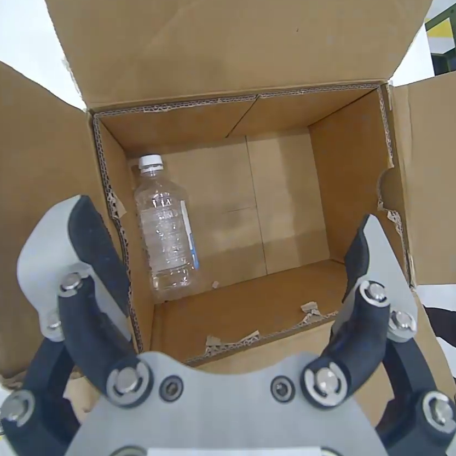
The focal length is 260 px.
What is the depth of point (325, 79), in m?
0.251
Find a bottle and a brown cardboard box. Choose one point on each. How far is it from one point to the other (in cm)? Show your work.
Bottle: pixel (160, 201), depth ≈ 32.6 cm
Brown cardboard box: pixel (235, 46), depth ≈ 20.1 cm
Gap in the image plane ≈ 15.0 cm
Depth gap = 32.6 − 20.1 = 12.5 cm
Total distance = √(gap in the image plane² + depth gap²) = √(15.0² + 12.5²) = 19.5 cm
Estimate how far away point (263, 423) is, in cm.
5.2
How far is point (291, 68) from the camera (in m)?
0.231
